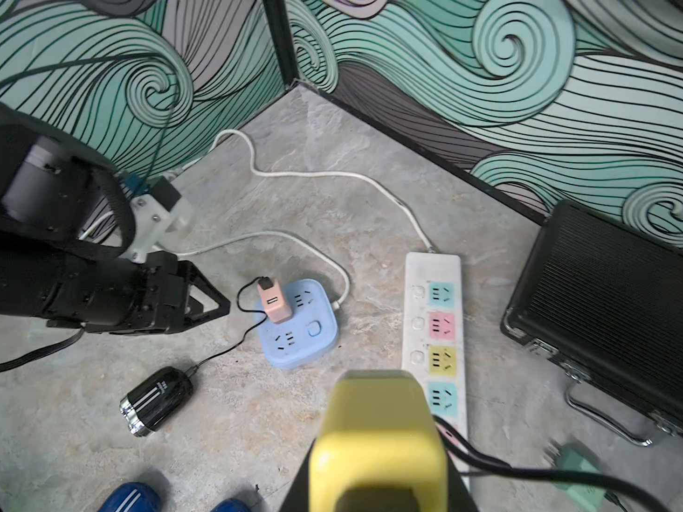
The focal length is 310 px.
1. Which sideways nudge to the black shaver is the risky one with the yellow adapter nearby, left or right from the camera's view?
Right.
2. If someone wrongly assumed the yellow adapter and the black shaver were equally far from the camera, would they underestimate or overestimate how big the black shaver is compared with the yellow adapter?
Underestimate.
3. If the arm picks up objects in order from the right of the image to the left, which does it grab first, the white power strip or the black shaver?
The white power strip.
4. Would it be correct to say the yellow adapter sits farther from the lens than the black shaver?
No.
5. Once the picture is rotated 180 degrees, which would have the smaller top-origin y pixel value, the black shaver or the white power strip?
The black shaver.
